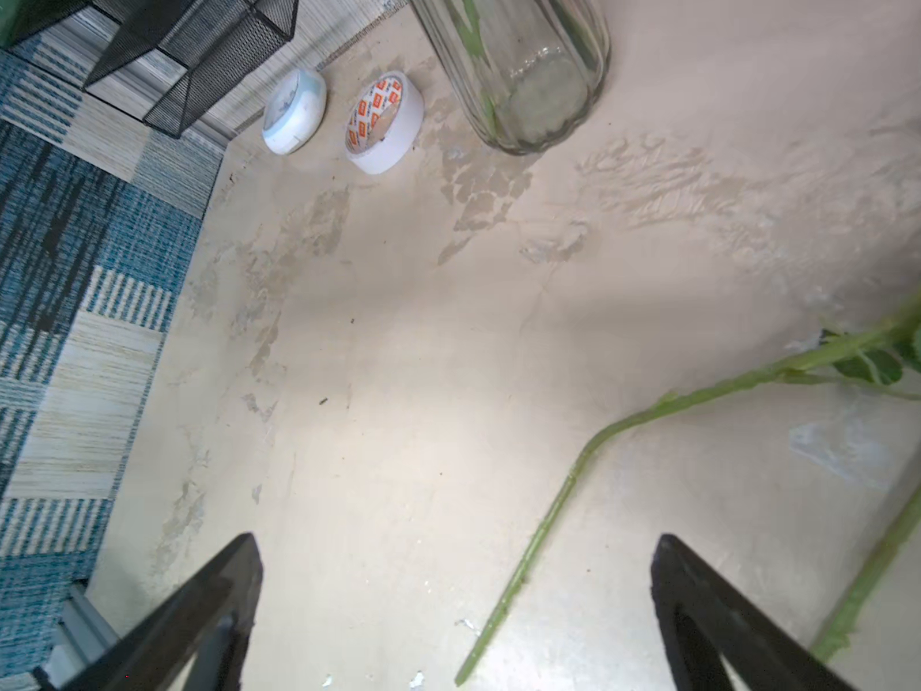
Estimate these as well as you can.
From the wrist camera's view, which side of the white tape roll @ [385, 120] faces toward the gripper: left or right? right
If a sideways scanning beam hits the white tape roll after the vase, is it travelling toward the right or left? left
In the camera view, which side of the vase, right or left, faces away from the gripper? right
By the rule that equal-sized things look smaller with distance, which of two equal-sized objects at these positions would seem smallest, the white tape roll or the vase? the white tape roll
